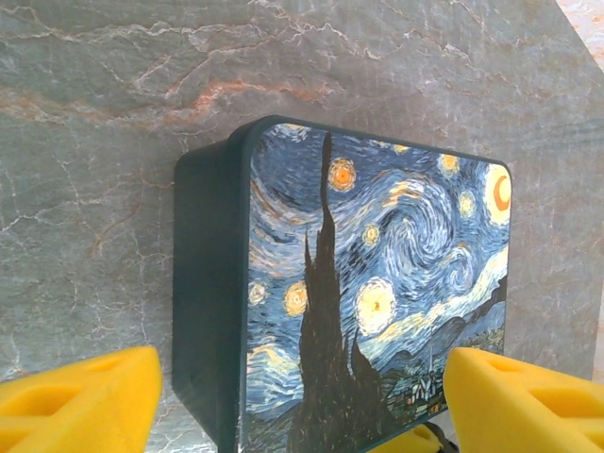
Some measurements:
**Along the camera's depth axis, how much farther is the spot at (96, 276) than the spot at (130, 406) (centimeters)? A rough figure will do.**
The offset in depth of the spot at (96, 276) relative to the spot at (130, 406) is 8 centimeters.

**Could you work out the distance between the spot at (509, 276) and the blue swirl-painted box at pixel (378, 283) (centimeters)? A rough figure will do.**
The 3D distance between the spot at (509, 276) and the blue swirl-painted box at pixel (378, 283) comes to 29 centimeters.

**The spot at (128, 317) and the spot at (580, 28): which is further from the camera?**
For the spot at (128, 317) versus the spot at (580, 28), the deeper object is the spot at (580, 28).

